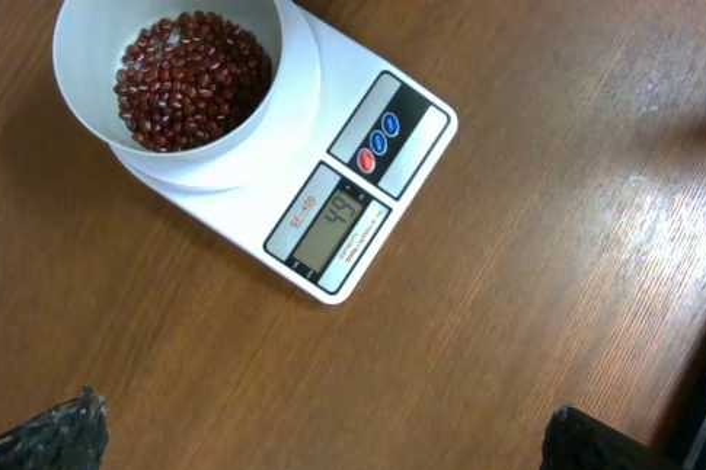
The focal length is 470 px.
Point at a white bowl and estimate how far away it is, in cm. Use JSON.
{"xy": [101, 24], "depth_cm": 26.2}
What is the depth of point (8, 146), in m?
0.326
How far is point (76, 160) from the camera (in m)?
0.324
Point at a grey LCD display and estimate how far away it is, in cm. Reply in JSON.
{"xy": [339, 213], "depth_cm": 30.1}
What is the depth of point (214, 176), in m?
0.283
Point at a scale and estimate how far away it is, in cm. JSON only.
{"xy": [304, 195], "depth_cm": 29.8}
